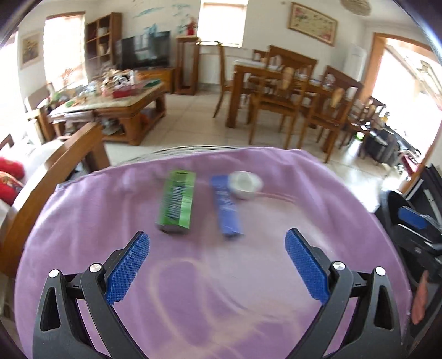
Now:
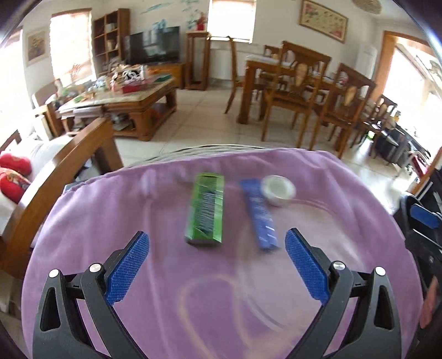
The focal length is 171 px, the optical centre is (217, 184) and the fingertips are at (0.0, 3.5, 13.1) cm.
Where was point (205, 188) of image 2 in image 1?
[175, 182]
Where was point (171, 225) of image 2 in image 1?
[147, 215]
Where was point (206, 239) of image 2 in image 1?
[176, 227]
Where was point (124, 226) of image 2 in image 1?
[107, 216]
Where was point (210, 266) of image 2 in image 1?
[179, 250]
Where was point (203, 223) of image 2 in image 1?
[174, 212]
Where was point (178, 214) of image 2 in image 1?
[154, 206]
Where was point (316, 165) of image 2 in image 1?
[285, 162]
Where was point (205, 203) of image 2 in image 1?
[175, 195]
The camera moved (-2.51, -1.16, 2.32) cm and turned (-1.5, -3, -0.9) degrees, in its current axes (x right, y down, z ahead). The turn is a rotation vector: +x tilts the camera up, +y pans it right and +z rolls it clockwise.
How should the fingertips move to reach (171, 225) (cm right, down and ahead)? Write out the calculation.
In image 1: (147, 215)
Lens distortion: small
With the camera's turn undone = (147, 215) rotated by (1.5, 3, 0.9) degrees = (157, 209)
Disparity in y = 209 - 225 = -16 px
Pixels from centre = 209 - 184 = 25 px
Depth = (focal length × move down - pixels from centre × move ahead) / disparity = (171 × (-1.16) - 25 × 2.32) / (-16) = (-198.36 - 58) / (-16) = -256.36 / (-16) = 16.0 cm
Right of the camera ≈ -4.5 cm
Down from the camera ≈ 4.0 cm
From the fingertips = (right, down, depth) - fingertips = (-4.5, 4.0, 16.0) - (0.0, 3.5, 13.1) = (-4.5, 0.5, 2.9) cm
Between the fingers? no
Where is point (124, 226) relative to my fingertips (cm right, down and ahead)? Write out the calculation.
In image 1: (107, 216)
Lens distortion: large, but it has little effect on this depth
With the camera's turn undone = (107, 216) rotated by (1.5, 3, 0.9) degrees = (119, 209)
Disparity in y = 209 - 226 = -17 px
Pixels from centre = 209 - 184 = 25 px
Depth = (focal length × move down - pixels from centre × move ahead) / disparity = (171 × (-1.16) - 25 × 2.32) / (-17) = (-198.36 - 58) / (-17) = -256.36 / (-17) = 15.1 cm
Right of the camera ≈ -9.4 cm
Down from the camera ≈ 4.2 cm
From the fingertips = (right, down, depth) - fingertips = (-9.4, 4.2, 15.1) - (0.0, 3.5, 13.1) = (-9.4, 0.7, 2.0) cm
Between the fingers? no
